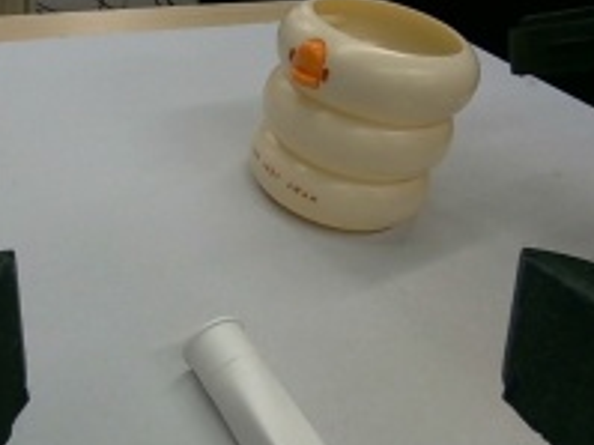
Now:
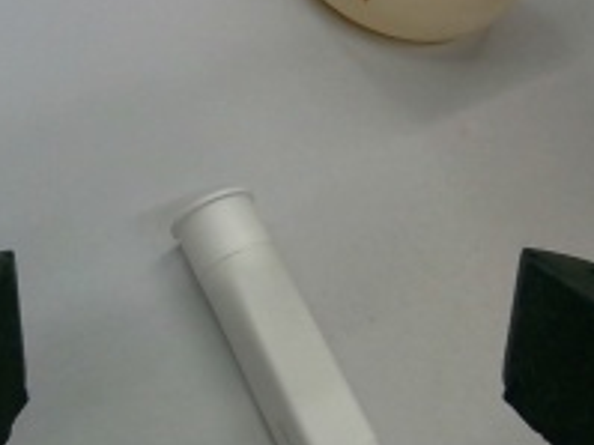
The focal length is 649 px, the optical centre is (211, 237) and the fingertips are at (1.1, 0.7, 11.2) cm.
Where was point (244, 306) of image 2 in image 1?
[243, 396]
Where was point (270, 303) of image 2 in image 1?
[263, 393]
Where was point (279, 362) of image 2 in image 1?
[274, 434]
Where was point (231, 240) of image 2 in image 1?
[229, 351]
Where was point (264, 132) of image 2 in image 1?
[248, 293]
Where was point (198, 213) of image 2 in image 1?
[202, 335]
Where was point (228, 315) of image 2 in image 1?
[231, 407]
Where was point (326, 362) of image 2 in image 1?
[312, 434]
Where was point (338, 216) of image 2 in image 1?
[312, 349]
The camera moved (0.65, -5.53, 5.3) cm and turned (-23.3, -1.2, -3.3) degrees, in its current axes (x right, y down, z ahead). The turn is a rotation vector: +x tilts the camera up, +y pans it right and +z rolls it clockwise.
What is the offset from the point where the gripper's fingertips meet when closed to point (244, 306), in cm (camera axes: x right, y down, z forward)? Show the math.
In image 1: (243, 396)
Lens distortion: small
With the camera's turn undone = (243, 396) rotated by (23.3, 1.2, 3.3) degrees = (255, 130)
Shift in y = 130 − 306 = -176 px
Pixels from centre = 130 − 237 = -107 px
Depth = (focal length × move down − pixels from centre × move ahead) / shift = (649 × (-5.53) − (-107) × 5.3) / (-176) = (-3588.97 − (-567.1)) / (-176) = -3021.87 / (-176) = 17.2 cm
Right of the camera = (x − centre x) × depth / focal length = (244 − 211) × 17.2 / 649 = 0.9 cm
Down from the camera = (y − centre y) × depth / focal length = (306 − 237) × 17.2 / 649 = 1.8 cm
Offset = (right, down, depth) − fingertips = (0.9, 1.8, 17.2) − (1.1, 0.7, 11.2) = (-0.2, 1.1, 6.0) cm
Between the fingers? no
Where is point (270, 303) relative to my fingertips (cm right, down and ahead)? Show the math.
In image 1: (263, 393)
Lens distortion: small
With the camera's turn undone = (263, 393) rotated by (23.3, 1.2, 3.3) degrees = (275, 128)
Shift in y = 128 − 303 = -175 px
Pixels from centre = 128 − 237 = -109 px
Depth = (focal length × move down − pixels from centre × move ahead) / shift = (649 × (-5.53) − (-109) × 5.3) / (-175) = (-3588.97 − (-577.7)) / (-175) = -3011.27 / (-175) = 17.2 cm
Right of the camera = (x − centre x) × depth / focal length = (270 − 211) × 17.2 / 649 = 1.6 cm
Down from the camera = (y − centre y) × depth / focal length = (303 − 237) × 17.2 / 649 = 1.7 cm
Offset = (right, down, depth) − fingertips = (1.6, 1.7, 17.2) − (1.1, 0.7, 11.2) = (0.5, 1.0, 6.0) cm
Between the fingers? no
